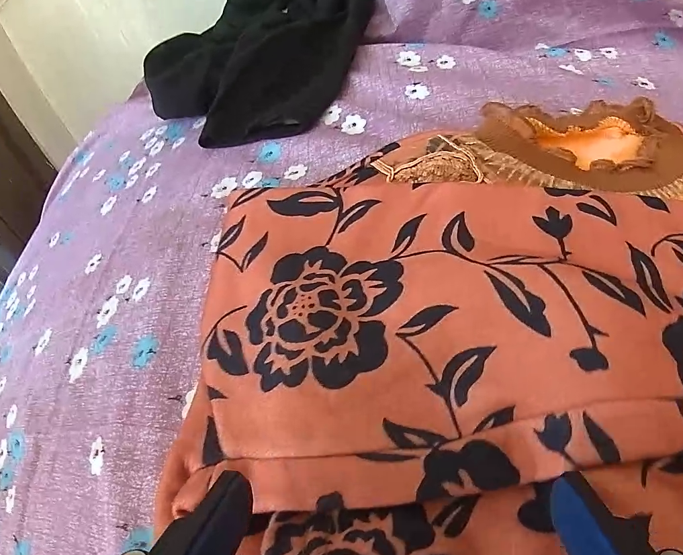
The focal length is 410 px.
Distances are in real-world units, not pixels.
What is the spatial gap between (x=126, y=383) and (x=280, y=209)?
0.419ft

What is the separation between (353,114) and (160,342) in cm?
22.6

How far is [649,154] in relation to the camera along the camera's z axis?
7.81 inches

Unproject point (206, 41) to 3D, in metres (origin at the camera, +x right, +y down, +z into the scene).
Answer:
(-0.147, -0.253, 0.368)

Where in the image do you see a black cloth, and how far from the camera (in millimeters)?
(265, 35), 352 millimeters

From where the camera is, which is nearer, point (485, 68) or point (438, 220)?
point (438, 220)

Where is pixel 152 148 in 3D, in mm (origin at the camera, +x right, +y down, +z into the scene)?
(-217, -155, 423)

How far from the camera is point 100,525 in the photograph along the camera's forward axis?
15.1 cm

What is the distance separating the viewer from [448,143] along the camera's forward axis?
0.742 ft

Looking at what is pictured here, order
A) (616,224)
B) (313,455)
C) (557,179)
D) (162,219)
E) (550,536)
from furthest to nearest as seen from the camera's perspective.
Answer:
(162,219) > (557,179) > (616,224) > (313,455) > (550,536)

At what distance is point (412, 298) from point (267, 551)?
107 mm

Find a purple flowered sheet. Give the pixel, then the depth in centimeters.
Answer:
(84, 304), 28.3 centimeters

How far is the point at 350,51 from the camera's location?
36.8 cm

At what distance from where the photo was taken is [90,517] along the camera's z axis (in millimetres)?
155

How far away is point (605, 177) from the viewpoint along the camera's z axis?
0.637ft

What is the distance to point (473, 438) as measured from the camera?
115mm

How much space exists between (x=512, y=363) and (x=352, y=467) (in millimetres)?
63

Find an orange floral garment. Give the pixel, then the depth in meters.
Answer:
(534, 318), 0.133 meters

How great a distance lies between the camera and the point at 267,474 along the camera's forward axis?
12.5 cm

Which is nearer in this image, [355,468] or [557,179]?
[355,468]
